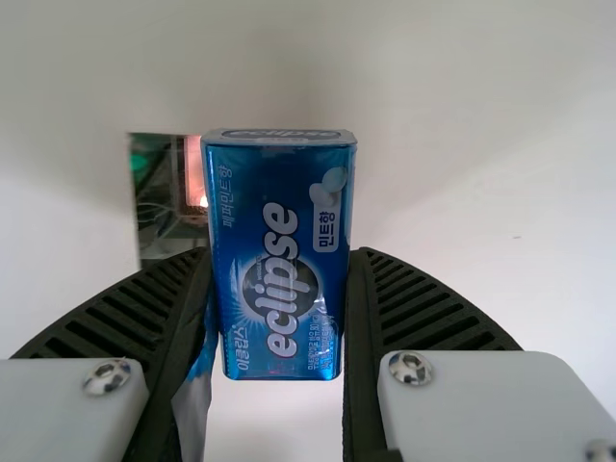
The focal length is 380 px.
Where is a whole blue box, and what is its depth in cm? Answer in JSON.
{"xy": [279, 183], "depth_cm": 9.5}
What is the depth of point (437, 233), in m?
0.17
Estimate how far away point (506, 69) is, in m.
0.14
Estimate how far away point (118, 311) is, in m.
0.09
